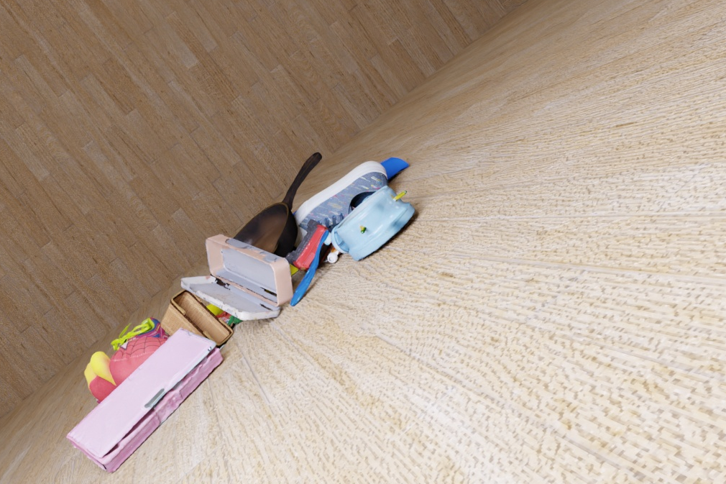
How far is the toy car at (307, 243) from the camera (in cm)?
112.6
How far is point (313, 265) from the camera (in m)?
1.006
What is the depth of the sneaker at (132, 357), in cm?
142.3
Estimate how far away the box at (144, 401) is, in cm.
94.7
